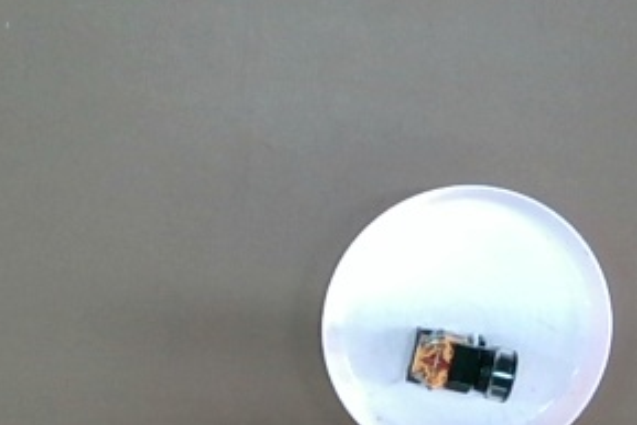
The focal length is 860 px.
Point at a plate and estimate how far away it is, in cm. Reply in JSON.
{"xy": [479, 260], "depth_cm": 54.9}
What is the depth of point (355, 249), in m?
0.54
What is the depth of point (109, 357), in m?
0.57
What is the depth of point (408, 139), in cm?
54.2
